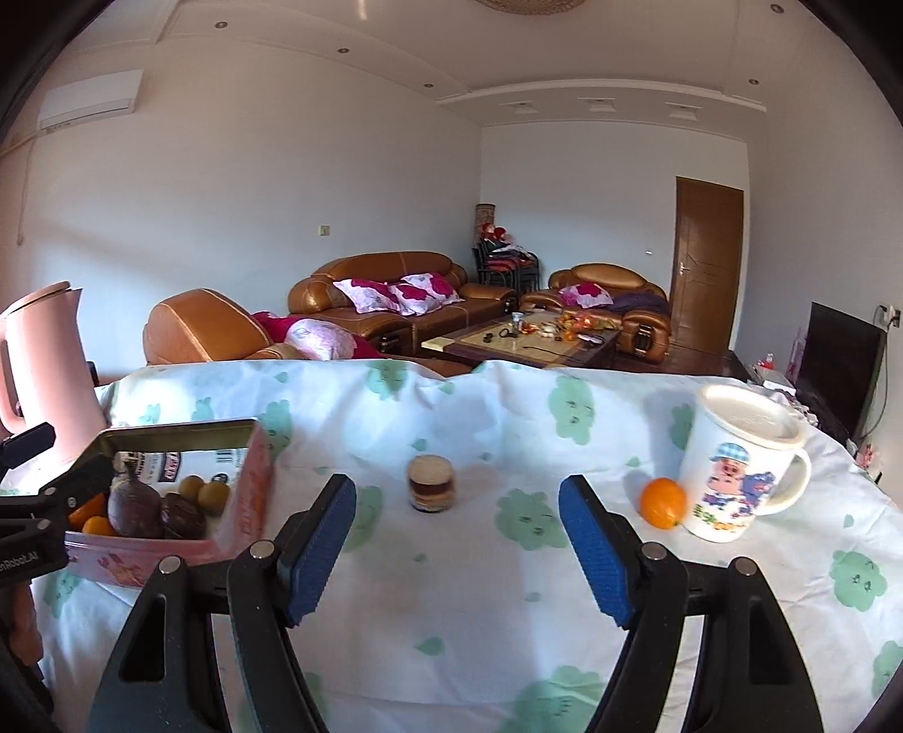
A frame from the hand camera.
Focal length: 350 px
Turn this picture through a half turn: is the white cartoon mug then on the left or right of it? Left
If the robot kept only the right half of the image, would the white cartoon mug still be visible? Yes
